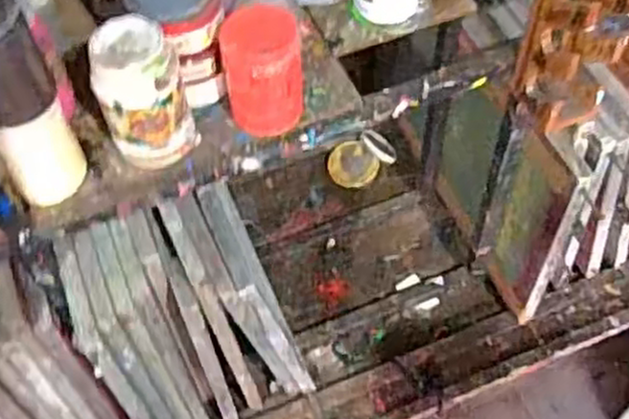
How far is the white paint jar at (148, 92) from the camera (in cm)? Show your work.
Opposite edges: (120, 16), (161, 168)
Real size ≈ 18.3 cm
Apparent size = √((161 − 120)² + (168 − 16)²) = 157 px
Focal length ≈ 770 px
Depth = focal length × real size ÷ apparent size = 770 × 18.3 ÷ 157 = 89.8 cm
